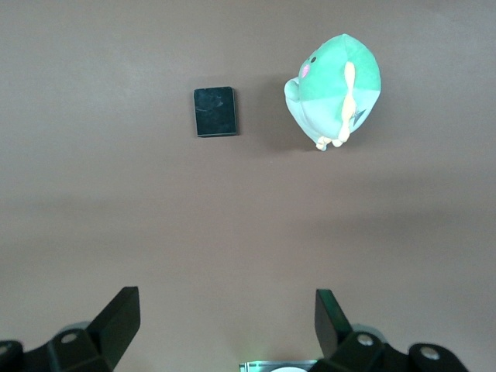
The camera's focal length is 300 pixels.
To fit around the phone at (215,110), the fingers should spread 73 mm.
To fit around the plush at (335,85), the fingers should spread 108 mm.
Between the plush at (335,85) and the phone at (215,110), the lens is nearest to the plush.
